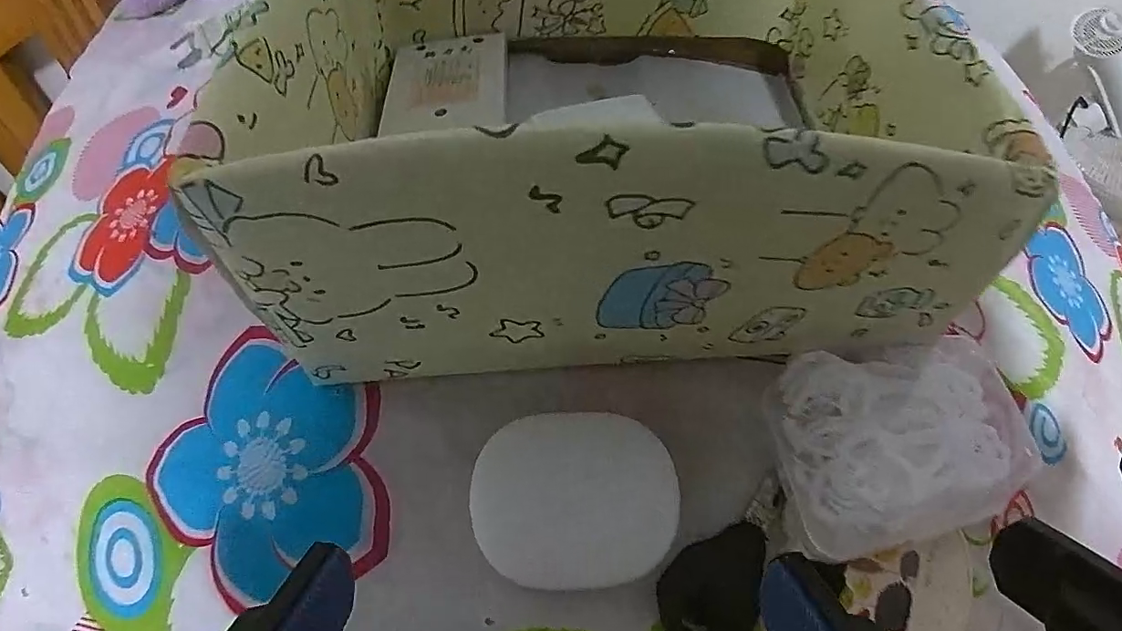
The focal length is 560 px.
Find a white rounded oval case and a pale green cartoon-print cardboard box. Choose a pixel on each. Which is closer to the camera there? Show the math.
White rounded oval case: pixel (576, 500), depth ~ 14.0 cm
Pale green cartoon-print cardboard box: pixel (603, 253), depth ~ 10.4 cm
Comparison: 10.4 < 14.0
Answer: pale green cartoon-print cardboard box
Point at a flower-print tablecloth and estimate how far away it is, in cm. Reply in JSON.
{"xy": [92, 418], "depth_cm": 15.7}
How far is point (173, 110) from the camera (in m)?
0.212
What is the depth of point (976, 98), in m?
0.104
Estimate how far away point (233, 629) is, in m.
0.078
